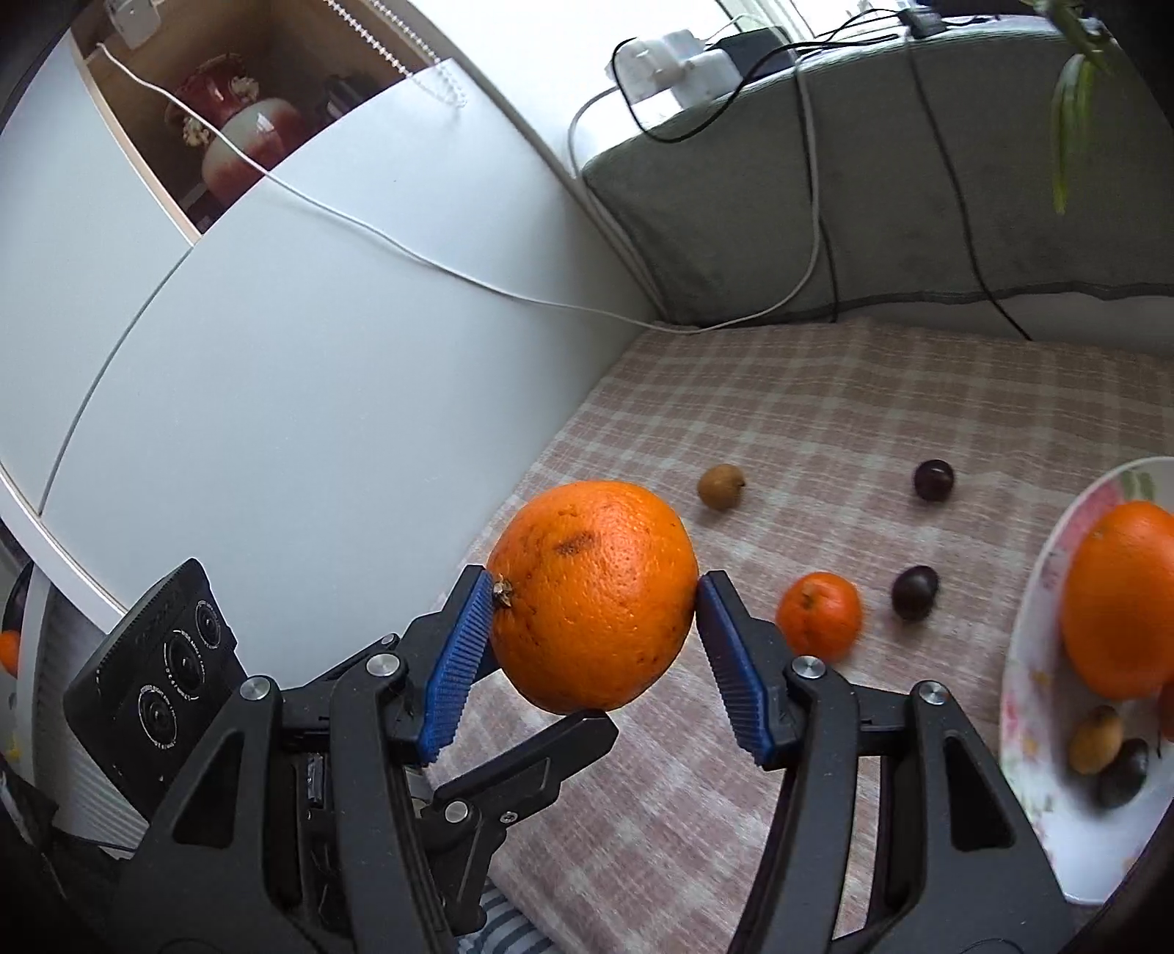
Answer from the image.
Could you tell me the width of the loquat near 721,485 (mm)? 30 mm
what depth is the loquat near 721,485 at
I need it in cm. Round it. 28 cm
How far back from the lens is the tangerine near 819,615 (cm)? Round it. 17 cm
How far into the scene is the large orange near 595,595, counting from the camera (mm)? 103 mm
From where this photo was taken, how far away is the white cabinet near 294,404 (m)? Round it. 0.33 m
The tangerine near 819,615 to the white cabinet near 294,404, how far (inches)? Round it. 16 in
